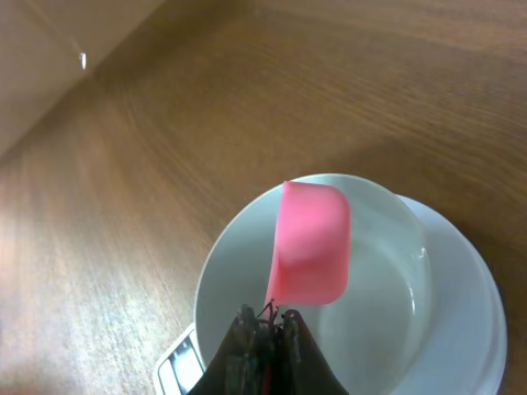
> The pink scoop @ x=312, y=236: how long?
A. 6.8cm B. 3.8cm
B
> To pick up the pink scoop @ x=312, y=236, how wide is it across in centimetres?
2.3cm
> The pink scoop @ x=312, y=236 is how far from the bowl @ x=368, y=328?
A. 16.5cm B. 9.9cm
B
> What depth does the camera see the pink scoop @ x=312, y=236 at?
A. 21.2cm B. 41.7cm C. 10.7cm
C
